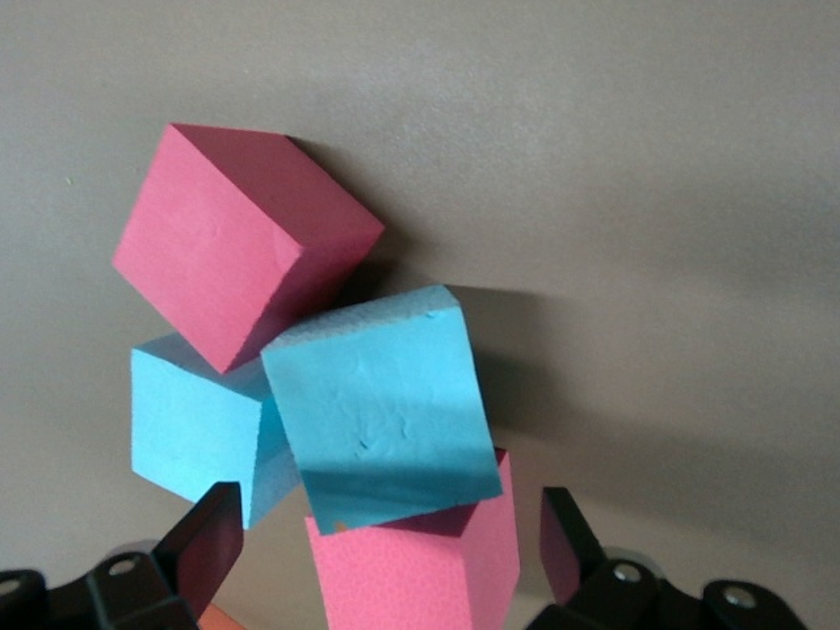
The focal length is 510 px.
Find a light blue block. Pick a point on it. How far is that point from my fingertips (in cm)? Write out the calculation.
Where the fingertips would meet: at (392, 512), depth ~ 16.4 cm
Light blue block: at (374, 386), depth ~ 14.8 cm
Ahead = object depth - fingertip depth = 14.8 - 16.4 = -1.6 cm
Right of the fingertips ~ -0.4 cm
Down from the fingertips ~ -4.3 cm
Distance = sqrt(ahead**2 + right**2 + down**2) = sqrt((-1.6)**2 + (-0.4)**2 + (-4.3)**2) = 4.6 cm
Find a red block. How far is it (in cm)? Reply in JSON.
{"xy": [243, 239], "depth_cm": 15.7}
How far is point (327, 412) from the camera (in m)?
0.150
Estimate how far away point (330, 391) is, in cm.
14.8
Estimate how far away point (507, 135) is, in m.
0.178
